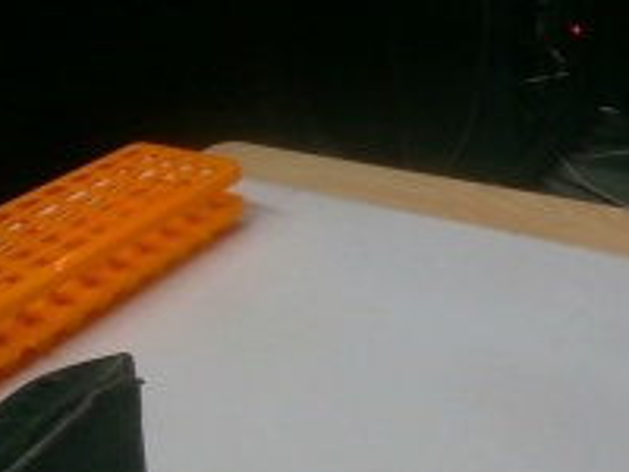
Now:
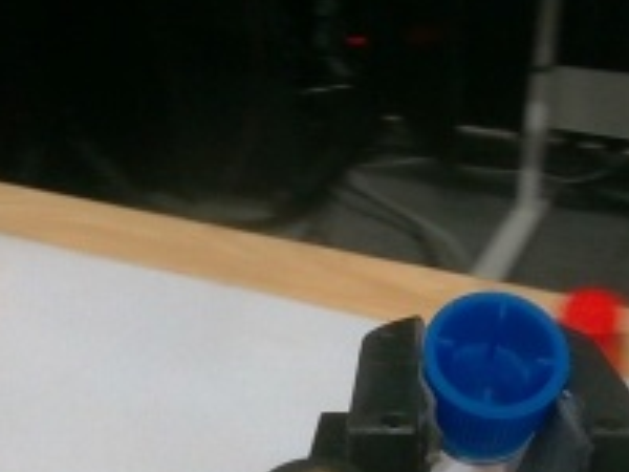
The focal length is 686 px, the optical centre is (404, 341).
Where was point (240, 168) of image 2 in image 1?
[458, 158]
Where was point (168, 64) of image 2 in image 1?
[397, 57]
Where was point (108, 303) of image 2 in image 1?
[402, 248]
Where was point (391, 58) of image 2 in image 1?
[613, 45]
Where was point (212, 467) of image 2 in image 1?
[533, 400]
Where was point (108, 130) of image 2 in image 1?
[337, 123]
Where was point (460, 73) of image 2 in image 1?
out of view
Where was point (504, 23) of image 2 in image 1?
out of view
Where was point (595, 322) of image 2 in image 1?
out of view
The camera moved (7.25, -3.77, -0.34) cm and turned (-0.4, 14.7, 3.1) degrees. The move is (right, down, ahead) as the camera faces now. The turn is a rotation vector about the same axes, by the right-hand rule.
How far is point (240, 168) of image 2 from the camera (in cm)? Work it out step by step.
Match in image 1: (458, 158)
Lens distortion: small
Without the rotation = (458, 158) rotated by (0.4, -14.7, -3.1) degrees = (270, 152)
Parallax in x = 270 − 240 = 30 px
Pixels from centre = 270 − 404 = -134 px
Depth = (focal length × move right − pixels from centre × move ahead) ÷ parallax = (686 × 7.25 − (-134) × (-0.34)) ÷ 30 = (4973.5 − 45.56) ÷ 30 = 4927.94 ÷ 30 = 164.3 cm
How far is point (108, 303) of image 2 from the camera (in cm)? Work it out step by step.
Match in image 1: (402, 248)
Lens distortion: small
Without the rotation = (402, 248) rotated by (0.4, -14.7, -3.1) degrees = (216, 245)
Parallax in x = 216 − 108 = 108 px
Pixels from centre = 216 − 404 = -188 px
Depth = (focal length × move right − pixels from centre × move ahead) ÷ parallax = (686 × 7.25 − (-188) × (-0.34)) ÷ 108 = (4973.5 − 63.92) ÷ 108 = 4909.58 ÷ 108 = 45.5 cm
